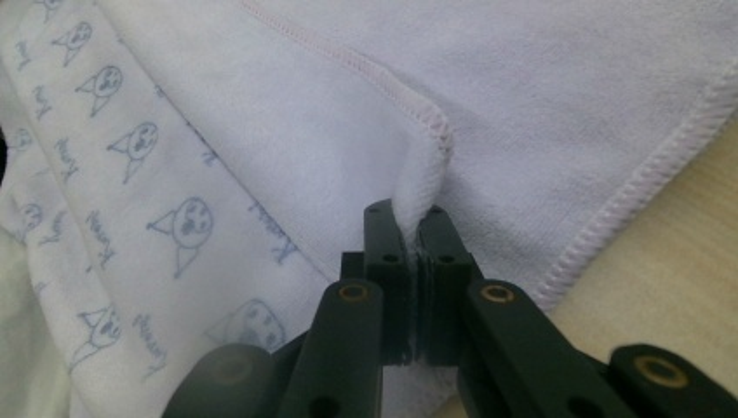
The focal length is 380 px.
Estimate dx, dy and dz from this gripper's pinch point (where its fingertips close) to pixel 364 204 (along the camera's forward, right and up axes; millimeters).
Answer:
(10, -10, 8)

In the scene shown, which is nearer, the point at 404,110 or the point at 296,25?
the point at 404,110

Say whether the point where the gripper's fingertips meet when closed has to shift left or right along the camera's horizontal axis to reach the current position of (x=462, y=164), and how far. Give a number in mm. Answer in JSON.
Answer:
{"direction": "right", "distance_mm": 21}

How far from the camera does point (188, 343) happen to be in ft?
0.407

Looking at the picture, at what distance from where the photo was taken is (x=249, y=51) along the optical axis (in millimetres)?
185

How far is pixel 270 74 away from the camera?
175mm

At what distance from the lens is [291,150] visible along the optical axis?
152 mm

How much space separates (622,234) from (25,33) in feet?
1.153

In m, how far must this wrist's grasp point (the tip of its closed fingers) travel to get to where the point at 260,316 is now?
0.051

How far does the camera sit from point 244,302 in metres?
0.123

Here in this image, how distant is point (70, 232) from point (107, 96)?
7.3 cm

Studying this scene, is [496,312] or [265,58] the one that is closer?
[496,312]

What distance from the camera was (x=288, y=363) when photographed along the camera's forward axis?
0.061 m

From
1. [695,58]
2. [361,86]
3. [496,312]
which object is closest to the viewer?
[496,312]

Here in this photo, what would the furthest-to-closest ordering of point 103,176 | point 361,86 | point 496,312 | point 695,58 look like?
point 103,176 → point 361,86 → point 695,58 → point 496,312

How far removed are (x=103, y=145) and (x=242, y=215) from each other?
9.8 cm

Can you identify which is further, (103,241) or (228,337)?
(103,241)

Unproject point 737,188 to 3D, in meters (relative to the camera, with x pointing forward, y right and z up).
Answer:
(0.109, 0.106, 0.006)

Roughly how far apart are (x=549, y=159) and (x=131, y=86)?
0.662 ft

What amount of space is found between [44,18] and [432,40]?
26.8cm

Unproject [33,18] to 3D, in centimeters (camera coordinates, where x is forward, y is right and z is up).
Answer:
(25.4, -22.5, 12.8)

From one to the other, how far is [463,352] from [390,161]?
0.063 metres

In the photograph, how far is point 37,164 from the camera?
0.201m

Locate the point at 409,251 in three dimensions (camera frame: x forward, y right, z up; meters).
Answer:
(0.092, 0.010, -0.011)

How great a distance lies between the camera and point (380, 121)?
0.434 ft

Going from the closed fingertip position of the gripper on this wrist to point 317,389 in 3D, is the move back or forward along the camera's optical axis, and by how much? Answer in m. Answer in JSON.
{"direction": "back", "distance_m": 0.062}

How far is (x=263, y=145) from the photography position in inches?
6.20
